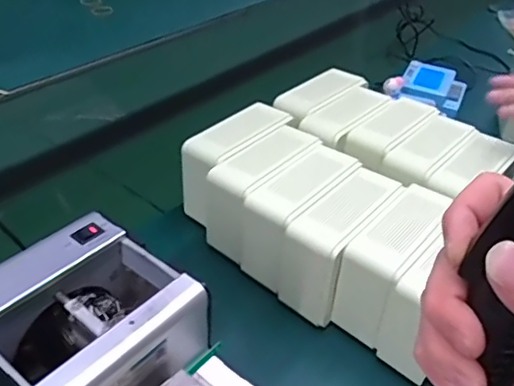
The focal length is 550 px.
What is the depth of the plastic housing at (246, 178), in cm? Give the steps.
Endpoints: (289, 126), (211, 246)
Real span ≈ 15.9 cm
Span in the image = sqrt((289 - 211)^2 + (246 - 126)^2) = 143 px
Distance = focal length * real span / span in the image = 550 * 15.9 / 143 = 61.2 cm
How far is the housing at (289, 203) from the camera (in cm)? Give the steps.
Endpoints: (327, 146), (243, 271)
Real span ≈ 15.8 cm
Span in the image = sqrt((327 - 243)^2 + (271 - 146)^2) = 151 px
Distance = focal length * real span / span in the image = 550 * 15.8 / 151 = 57.5 cm
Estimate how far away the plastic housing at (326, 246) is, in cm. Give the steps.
Endpoints: (366, 168), (291, 308)
Real span ≈ 15.9 cm
Span in the image = sqrt((366 - 291)^2 + (308 - 168)^2) = 159 px
Distance = focal length * real span / span in the image = 550 * 15.9 / 159 = 55.0 cm
